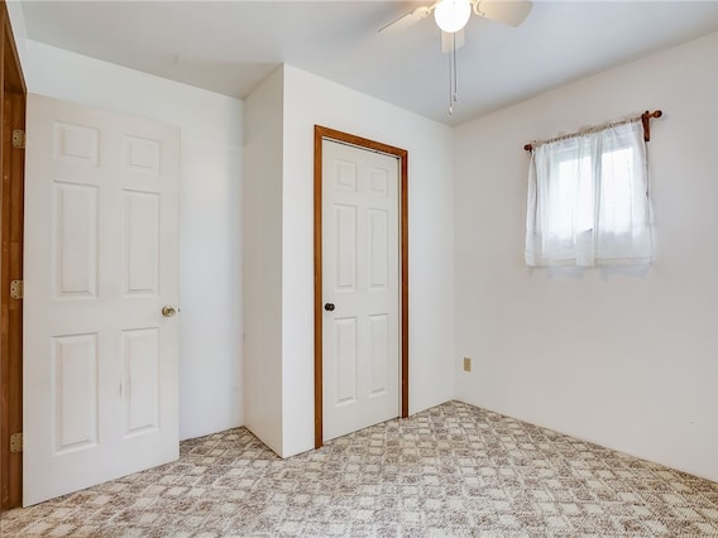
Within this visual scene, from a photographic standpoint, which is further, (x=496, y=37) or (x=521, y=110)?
(x=521, y=110)

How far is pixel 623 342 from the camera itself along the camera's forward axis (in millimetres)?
2414

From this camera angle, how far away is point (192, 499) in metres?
2.03

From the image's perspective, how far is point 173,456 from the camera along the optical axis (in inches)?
95.3

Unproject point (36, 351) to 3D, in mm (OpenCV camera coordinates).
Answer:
(-1583, 406, 2042)

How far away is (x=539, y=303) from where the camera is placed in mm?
2852

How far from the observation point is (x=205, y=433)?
278 cm

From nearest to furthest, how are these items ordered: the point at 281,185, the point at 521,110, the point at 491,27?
the point at 491,27 → the point at 281,185 → the point at 521,110

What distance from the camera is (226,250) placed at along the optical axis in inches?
113

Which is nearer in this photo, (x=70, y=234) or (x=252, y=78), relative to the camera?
(x=70, y=234)

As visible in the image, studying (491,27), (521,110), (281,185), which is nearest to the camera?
(491,27)

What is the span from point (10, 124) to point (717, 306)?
3.69 m

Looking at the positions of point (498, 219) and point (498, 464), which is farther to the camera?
point (498, 219)

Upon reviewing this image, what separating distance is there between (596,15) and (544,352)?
80.8 inches

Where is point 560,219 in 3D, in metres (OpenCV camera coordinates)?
(1.36, -0.34, 2.66)

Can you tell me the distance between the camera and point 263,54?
236 cm

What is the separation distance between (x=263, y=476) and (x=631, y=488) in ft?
6.38

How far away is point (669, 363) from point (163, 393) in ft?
9.57

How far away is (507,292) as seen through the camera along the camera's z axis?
306cm

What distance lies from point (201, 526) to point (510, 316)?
7.73 feet

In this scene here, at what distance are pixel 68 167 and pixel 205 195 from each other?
0.79m

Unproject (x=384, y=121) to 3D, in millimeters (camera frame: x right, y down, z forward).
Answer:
(196, -1098, 2994)

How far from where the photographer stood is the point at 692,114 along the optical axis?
213 centimetres
